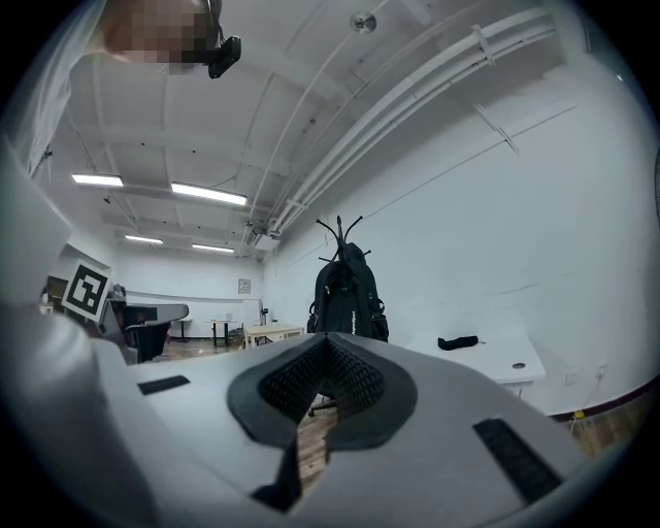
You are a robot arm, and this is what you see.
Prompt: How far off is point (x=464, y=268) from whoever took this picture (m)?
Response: 0.944 m.

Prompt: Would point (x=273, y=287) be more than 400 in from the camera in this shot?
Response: Nope.

